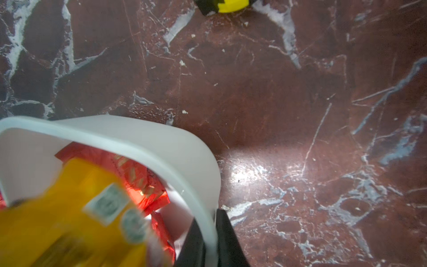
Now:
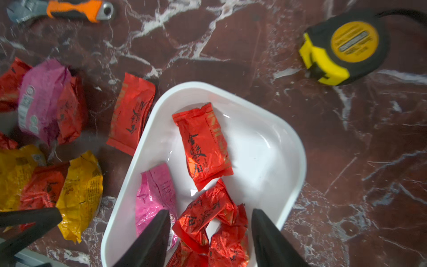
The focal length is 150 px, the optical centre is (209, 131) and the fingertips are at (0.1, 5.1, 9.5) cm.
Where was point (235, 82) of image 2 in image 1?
[127, 76]
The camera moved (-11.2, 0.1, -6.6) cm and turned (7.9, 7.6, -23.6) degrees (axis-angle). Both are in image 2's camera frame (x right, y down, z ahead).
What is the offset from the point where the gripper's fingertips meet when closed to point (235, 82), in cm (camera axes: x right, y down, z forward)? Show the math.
Match in image 1: (127, 76)
Lens distortion: small
Without the rotation = (127, 76) rotated by (-7.9, -7.6, 23.6) degrees = (131, 63)
Disparity in x = 131 - 235 = -104 px
Pixels from centre = 131 - 209 = -78 px
Depth = (focal length * move right - pixels from centre * move ahead) / disparity = (150 * (-11.2) - (-78) * (-6.6)) / (-104) = (-1680 - 514.8) / (-104) = -2194.8 / (-104) = 21.1 cm
Right of the camera ~ 3.7 cm
Down from the camera ~ -6.4 cm
From the fingertips = (right, down, depth) - fingertips = (3.7, -6.4, 21.1) - (0.1, 5.1, 9.5) = (3.6, -11.5, 11.6) cm
Between the fingers? no
